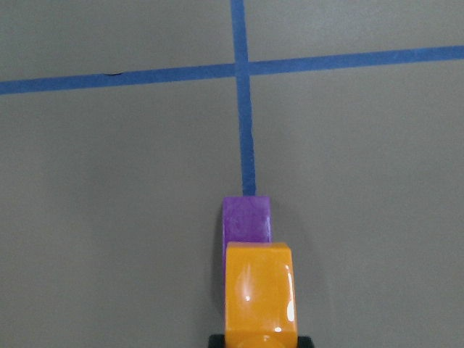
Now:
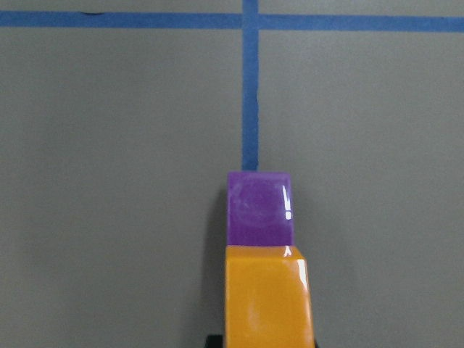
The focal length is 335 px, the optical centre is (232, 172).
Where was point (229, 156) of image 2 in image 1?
[231, 183]
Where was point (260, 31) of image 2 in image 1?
[251, 77]
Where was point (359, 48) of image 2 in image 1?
[335, 84]
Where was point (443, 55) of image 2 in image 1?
[410, 83]
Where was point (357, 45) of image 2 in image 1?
[333, 81]
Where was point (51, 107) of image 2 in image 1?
[87, 153]
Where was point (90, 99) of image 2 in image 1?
[117, 145]
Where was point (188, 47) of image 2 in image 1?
[192, 95]
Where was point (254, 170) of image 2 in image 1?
[252, 193]
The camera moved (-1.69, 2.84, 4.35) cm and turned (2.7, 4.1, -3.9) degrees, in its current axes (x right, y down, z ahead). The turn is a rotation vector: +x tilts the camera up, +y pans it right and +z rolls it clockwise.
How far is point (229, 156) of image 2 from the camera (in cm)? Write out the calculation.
Match in image 1: (231, 183)
Lens distortion: small
Corrected for the turn = (231, 183) rotated by (-2.7, -4.1, 3.9) degrees = (206, 198)
Disparity in y = 198 - 156 = 42 px
Pixels from centre = 198 - 172 = 26 px
Depth = (focal length × move down - pixels from centre × move ahead) / disparity = (335 × 2.84 - 26 × 4.35) / 42 = (951.4 - 113.1) / 42 = 838.3 / 42 = 20.0 cm
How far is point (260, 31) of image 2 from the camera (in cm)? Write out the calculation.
Match in image 1: (251, 77)
Lens distortion: small
Corrected for the turn = (251, 77) rotated by (-2.7, -4.1, 3.9) degrees = (233, 95)
Disparity in y = 95 - 31 = 64 px
Pixels from centre = 95 - 172 = -77 px
Depth = (focal length × move down - pixels from centre × move ahead) / disparity = (335 × 2.84 - (-77) × 4.35) / 64 = (951.4 - (-334.95)) / 64 = 1286.35 / 64 = 20.1 cm
